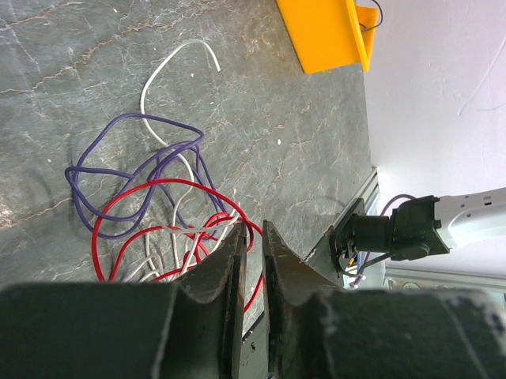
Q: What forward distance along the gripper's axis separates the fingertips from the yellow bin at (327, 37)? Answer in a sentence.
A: The axial distance from the jaws to the yellow bin is 26.6 centimetres.
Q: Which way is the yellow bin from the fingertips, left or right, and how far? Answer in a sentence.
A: To line the gripper up with the yellow bin, it needs to move 8.1 centimetres to the right.
